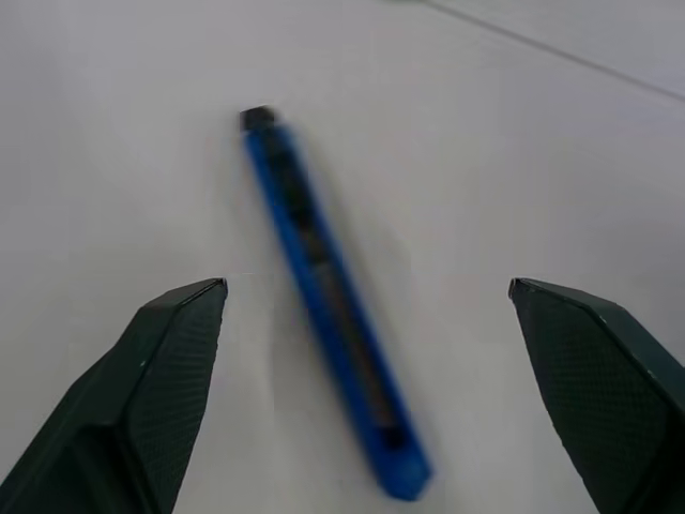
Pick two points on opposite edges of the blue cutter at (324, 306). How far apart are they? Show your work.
Real size ~ 1.6 cm
Edge pixels: (307, 314), (356, 293)
Apparent size = sqrt((356 - 307)**2 + (314 - 293)**2) = 53 px
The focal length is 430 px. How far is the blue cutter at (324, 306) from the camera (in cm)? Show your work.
Depth = focal length * real size / apparent size = 430 * 1.6 / 53 = 13.0 cm
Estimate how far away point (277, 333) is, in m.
0.126
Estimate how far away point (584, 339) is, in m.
0.073
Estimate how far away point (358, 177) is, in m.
0.151
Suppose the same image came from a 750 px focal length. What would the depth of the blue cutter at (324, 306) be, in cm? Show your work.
Depth = focal length * real size / apparent size = 750 * 1.6 / 53 = 22.6 cm
